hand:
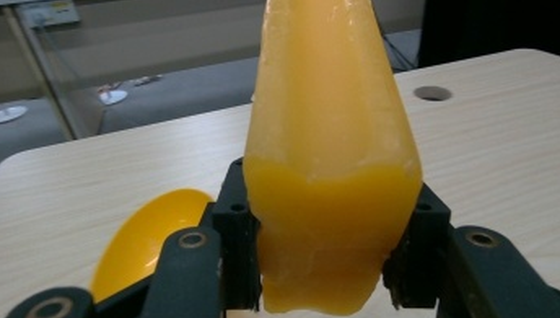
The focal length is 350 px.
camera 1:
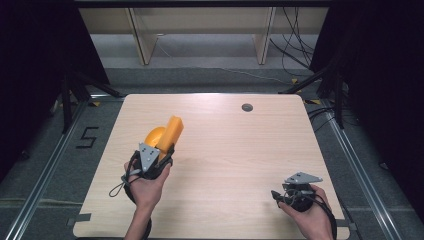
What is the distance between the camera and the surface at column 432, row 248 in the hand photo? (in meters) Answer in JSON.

{"result_m": 0.08}

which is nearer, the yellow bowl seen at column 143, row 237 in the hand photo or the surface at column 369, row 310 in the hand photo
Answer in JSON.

{"result": "surface at column 369, row 310 in the hand photo"}

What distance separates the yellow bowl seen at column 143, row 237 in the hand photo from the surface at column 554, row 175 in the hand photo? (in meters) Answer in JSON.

{"result_m": 0.37}

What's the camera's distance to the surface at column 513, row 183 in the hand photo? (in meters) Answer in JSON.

{"result_m": 0.32}

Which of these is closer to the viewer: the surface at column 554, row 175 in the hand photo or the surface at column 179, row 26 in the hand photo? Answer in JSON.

{"result": "surface at column 554, row 175 in the hand photo"}

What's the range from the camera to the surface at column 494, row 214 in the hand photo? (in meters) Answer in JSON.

{"result_m": 0.29}

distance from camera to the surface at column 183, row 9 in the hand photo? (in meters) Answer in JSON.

{"result_m": 1.16}

